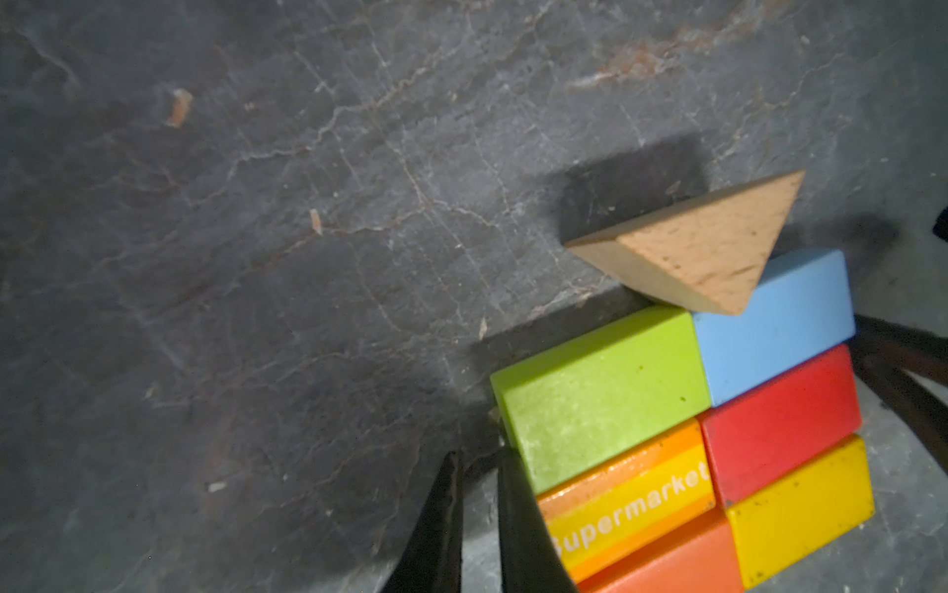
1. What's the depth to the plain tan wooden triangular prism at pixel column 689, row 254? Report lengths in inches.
~3.1 in
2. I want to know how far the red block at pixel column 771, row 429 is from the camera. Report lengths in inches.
~4.2 in
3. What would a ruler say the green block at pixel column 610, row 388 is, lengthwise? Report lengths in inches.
~2.4 in
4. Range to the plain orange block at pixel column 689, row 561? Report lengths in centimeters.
~10.2 cm
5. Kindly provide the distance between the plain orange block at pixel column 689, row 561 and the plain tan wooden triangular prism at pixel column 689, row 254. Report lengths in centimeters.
~9.0 cm
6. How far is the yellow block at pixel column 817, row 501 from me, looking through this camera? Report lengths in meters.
~0.113 m
